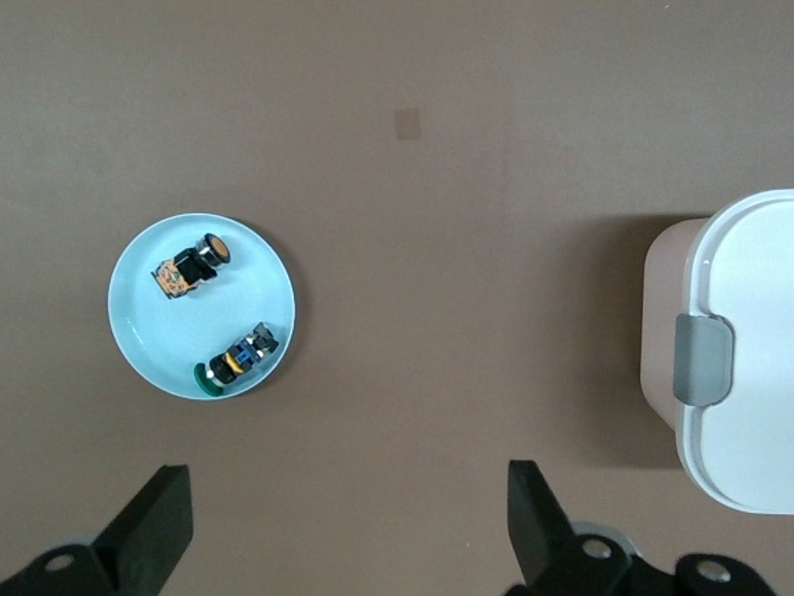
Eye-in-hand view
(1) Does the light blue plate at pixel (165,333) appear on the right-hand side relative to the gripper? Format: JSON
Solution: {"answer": false}
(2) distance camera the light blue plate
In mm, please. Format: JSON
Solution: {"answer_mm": 542}
